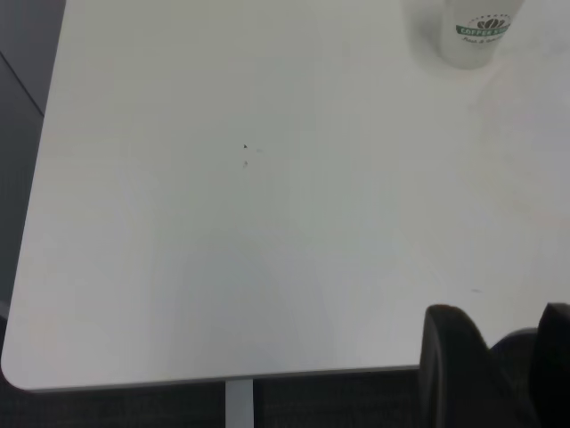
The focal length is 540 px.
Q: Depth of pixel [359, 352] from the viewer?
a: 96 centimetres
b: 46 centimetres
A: b
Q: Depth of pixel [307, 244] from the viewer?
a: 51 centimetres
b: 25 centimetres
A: a
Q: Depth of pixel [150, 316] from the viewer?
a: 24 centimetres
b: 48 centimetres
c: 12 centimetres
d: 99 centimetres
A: b
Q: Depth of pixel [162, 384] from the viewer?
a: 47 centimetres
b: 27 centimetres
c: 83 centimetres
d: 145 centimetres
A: a
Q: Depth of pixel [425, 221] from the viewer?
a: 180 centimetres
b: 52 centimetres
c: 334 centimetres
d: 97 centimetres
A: b
